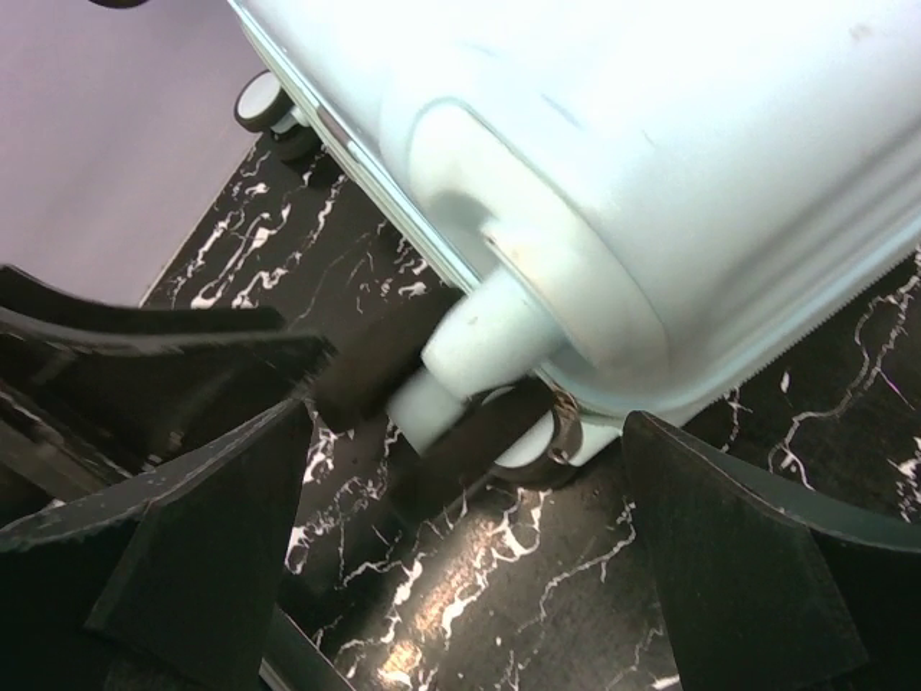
If this photo were rotated 180 degrees, which would then sit nearer the top edge, the luggage at [654, 187] or the wheel at [356, 367]?
=> The wheel
If every pixel's y is replaced by the image height minus y, which side of the wheel at [356, 367] does the luggage at [654, 187] land on, right or left?
=> Right
Does moving the wheel at [356, 367] leftward, as the camera sees it, eat into the gap between it and the luggage at [654, 187]?
=> No
